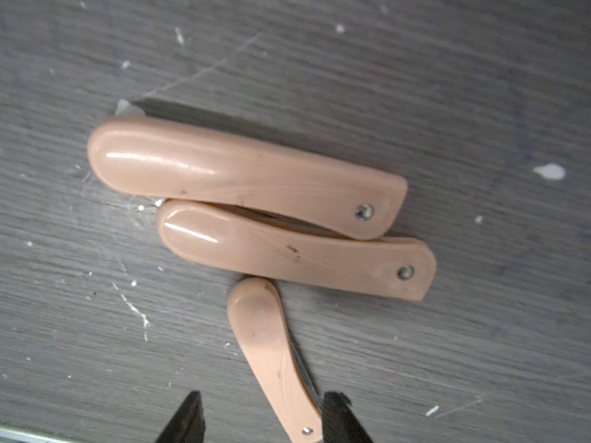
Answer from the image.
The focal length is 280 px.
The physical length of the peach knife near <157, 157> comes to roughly 9.5 cm.
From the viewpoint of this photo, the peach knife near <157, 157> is 8.1 cm away.
